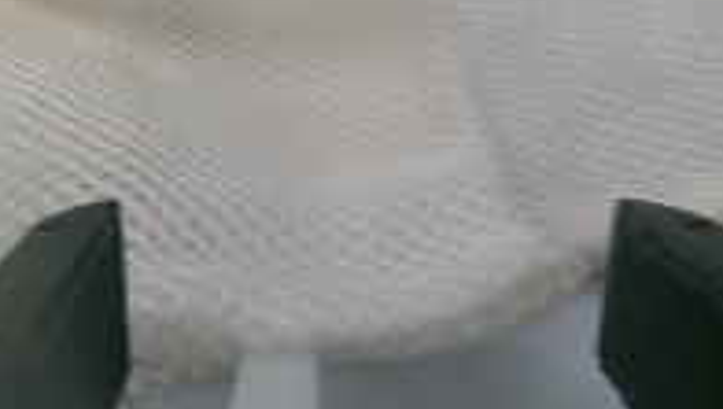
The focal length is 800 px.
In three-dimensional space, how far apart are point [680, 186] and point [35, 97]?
112 mm
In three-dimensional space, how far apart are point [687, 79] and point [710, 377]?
95 mm
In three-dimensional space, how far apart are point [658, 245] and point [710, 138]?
74 mm
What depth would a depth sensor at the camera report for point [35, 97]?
132 mm
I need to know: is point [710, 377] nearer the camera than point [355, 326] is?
yes
